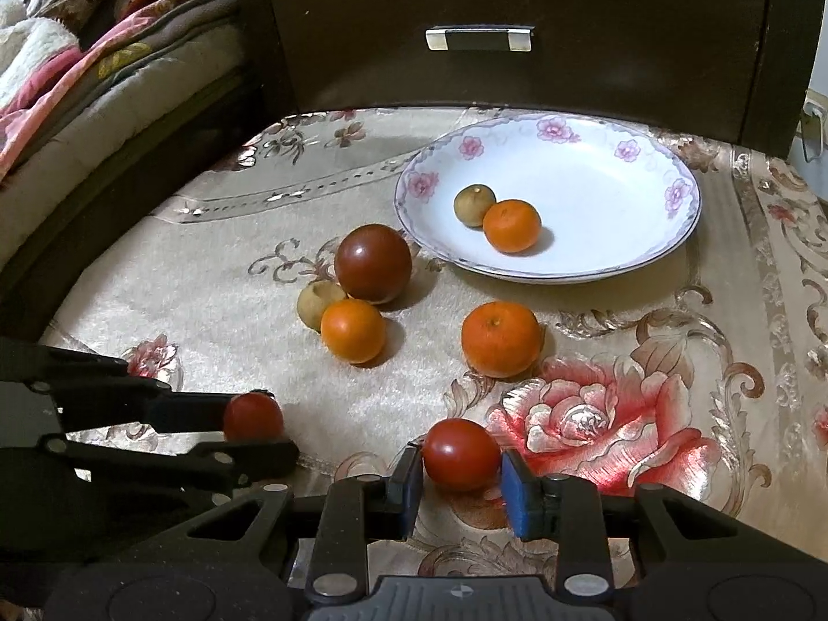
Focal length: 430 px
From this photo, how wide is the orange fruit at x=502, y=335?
Roughly 34 millimeters.

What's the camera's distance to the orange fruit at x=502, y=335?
About 174 millimeters.

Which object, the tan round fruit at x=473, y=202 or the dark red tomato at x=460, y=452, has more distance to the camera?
Farther: the tan round fruit

